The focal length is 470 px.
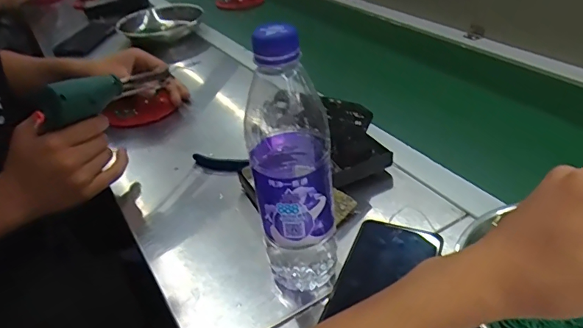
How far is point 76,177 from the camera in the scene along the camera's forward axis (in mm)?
531

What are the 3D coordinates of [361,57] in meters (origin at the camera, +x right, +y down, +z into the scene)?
(0.125, -0.191, 0.833)

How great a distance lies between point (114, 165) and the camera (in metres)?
0.562

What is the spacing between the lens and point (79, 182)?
0.536 meters

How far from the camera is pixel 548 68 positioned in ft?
2.658

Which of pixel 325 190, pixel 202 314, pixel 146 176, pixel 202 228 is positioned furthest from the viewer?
pixel 146 176

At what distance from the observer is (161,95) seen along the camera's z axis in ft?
2.397

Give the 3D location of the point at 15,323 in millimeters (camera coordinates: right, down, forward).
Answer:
(-414, 238, 696)

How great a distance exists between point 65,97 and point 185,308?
10.37 inches

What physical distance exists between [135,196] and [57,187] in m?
0.096

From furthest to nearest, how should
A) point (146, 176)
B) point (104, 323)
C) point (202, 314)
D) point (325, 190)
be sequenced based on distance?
1. point (104, 323)
2. point (146, 176)
3. point (202, 314)
4. point (325, 190)

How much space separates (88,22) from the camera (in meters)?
1.337

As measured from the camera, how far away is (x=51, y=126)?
1.706 feet

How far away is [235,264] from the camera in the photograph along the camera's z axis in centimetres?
45.7

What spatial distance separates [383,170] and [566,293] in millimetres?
308

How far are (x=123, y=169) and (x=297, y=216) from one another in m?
0.305

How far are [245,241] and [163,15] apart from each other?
801mm

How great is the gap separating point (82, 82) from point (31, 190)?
5.62 inches

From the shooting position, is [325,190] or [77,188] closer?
[325,190]

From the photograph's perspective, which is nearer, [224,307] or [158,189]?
[224,307]

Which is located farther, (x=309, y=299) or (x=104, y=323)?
(x=104, y=323)

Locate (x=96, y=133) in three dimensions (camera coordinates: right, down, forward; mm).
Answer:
(-229, -36, 545)

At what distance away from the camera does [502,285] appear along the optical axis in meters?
0.256
